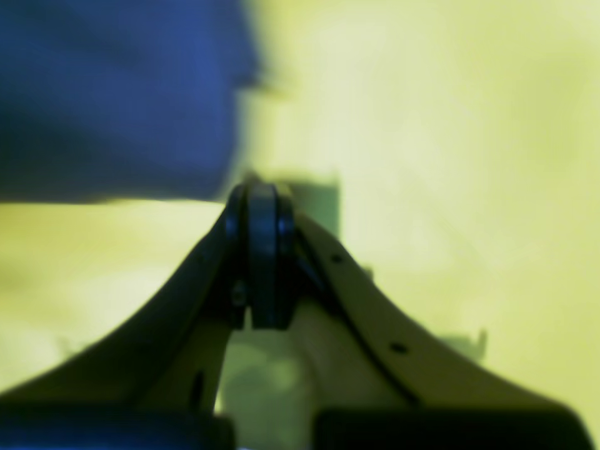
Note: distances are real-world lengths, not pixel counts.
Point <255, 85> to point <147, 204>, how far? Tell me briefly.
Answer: Roughly 2.3 inches.
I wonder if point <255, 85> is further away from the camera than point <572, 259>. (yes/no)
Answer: no
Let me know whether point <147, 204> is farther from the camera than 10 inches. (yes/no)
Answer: no
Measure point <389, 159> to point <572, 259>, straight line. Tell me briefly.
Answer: About 4.1 inches.
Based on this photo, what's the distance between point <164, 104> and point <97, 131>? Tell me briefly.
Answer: About 1.0 inches, straight-line.
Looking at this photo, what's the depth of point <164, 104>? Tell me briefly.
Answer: Depth: 4.6 inches.
